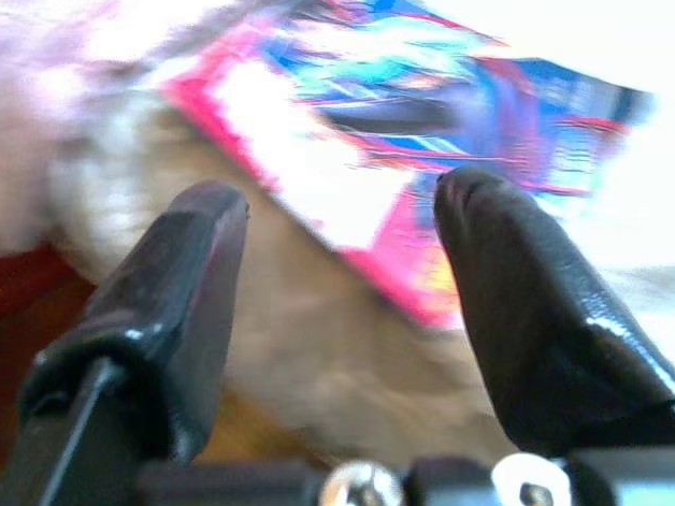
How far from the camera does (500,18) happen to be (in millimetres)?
273

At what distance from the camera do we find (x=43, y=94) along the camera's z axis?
0.243 meters

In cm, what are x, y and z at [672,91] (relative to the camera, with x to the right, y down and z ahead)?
(19.2, -9.2, 24.4)

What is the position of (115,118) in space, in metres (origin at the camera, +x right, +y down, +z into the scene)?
(-0.130, -0.079, 0.251)

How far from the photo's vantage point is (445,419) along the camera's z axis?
19.0 cm

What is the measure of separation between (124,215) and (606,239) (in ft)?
0.844

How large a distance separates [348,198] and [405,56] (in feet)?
0.337

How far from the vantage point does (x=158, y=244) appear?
0.211ft

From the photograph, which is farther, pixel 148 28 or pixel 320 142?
pixel 148 28

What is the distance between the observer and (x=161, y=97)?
0.823 ft

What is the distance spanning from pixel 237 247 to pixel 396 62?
197 millimetres

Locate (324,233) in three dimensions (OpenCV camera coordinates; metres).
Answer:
(-0.006, -0.009, 0.200)

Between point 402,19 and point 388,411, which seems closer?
point 388,411

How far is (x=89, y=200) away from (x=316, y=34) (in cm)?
16.9

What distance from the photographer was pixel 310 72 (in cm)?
24.3

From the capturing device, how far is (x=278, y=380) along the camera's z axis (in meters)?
0.234

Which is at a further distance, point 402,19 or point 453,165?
point 402,19

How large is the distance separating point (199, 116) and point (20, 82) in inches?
4.35

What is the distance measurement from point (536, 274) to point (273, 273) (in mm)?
166

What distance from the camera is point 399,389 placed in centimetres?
19.7

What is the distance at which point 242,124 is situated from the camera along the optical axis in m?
0.228
